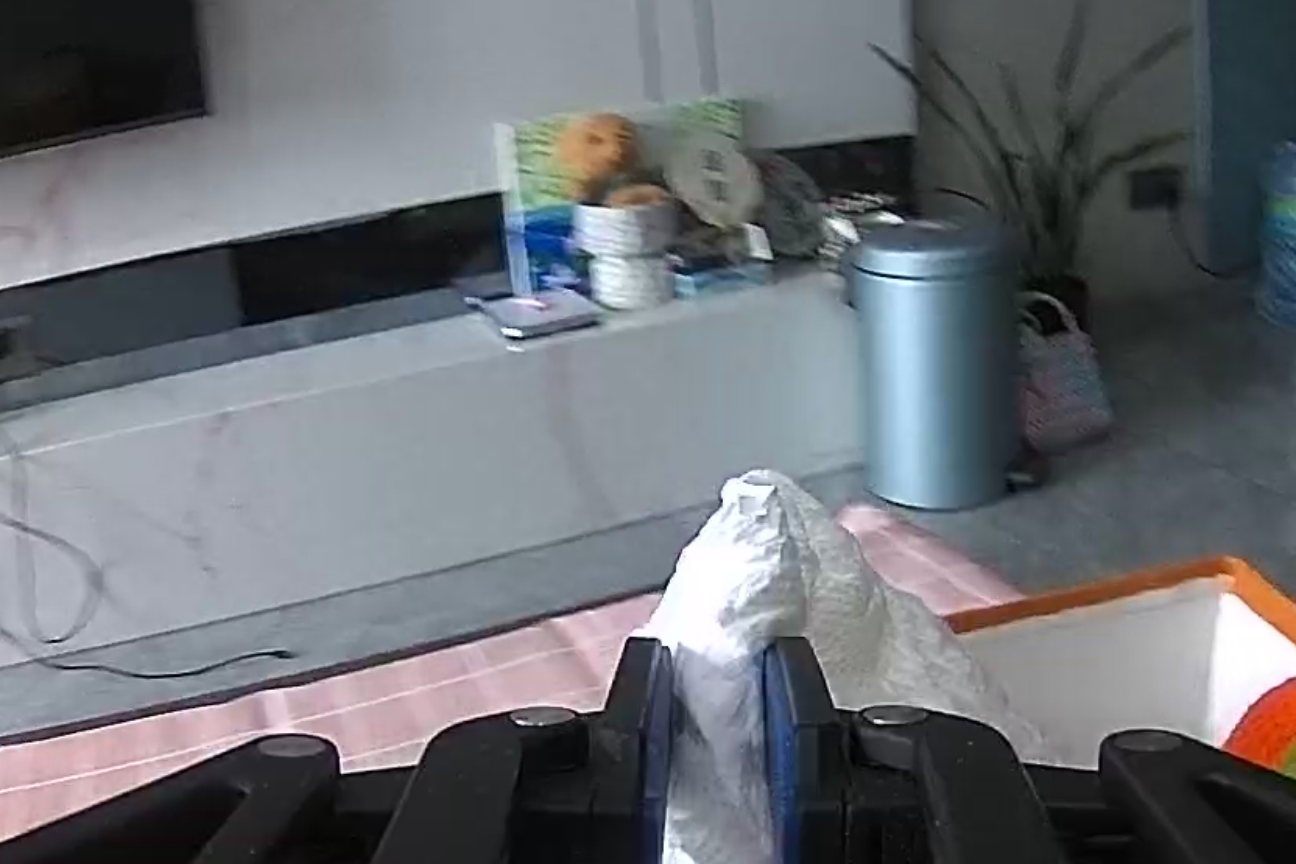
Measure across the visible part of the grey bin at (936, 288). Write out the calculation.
Physical size ≈ 21.9 cm
Edge pixels: (865, 365), (1016, 362)
Size in pixels = √((1016 − 865)² + (365 − 362)²) = 151 px
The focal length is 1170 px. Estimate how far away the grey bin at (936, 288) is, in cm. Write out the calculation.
Distance from the camera = focal length × physical size ÷ size in pixels = 1170 × 21.9 ÷ 151 = 169.7 cm
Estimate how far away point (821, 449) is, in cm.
183.2
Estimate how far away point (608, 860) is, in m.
0.097
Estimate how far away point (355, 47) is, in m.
1.634
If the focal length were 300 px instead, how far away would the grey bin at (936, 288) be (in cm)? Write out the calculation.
Distance from the camera = focal length × physical size ÷ size in pixels = 300 × 21.9 ÷ 151 = 43.5 cm
